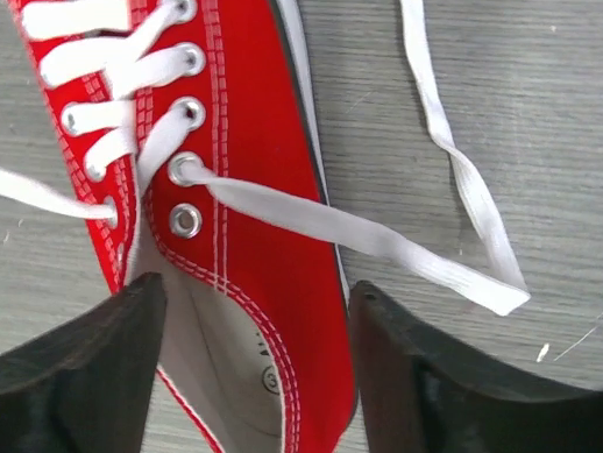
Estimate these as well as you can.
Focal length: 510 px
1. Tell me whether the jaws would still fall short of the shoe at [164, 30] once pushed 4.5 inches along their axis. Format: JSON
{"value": false}
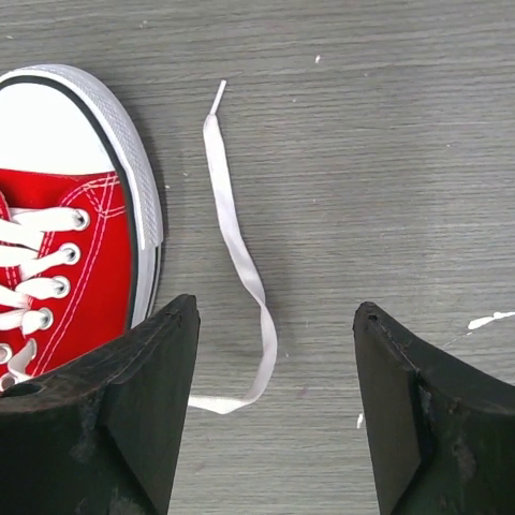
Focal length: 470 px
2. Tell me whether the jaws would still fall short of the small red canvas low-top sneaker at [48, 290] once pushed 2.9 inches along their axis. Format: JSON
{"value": false}
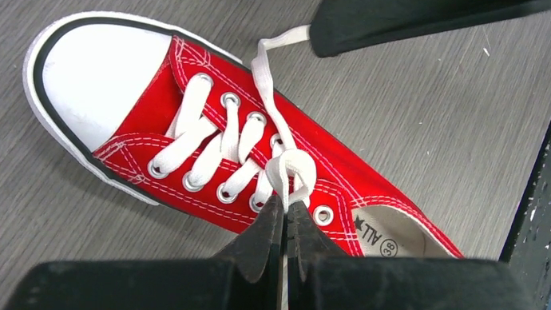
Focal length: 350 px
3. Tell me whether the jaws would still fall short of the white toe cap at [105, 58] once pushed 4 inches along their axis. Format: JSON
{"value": false}
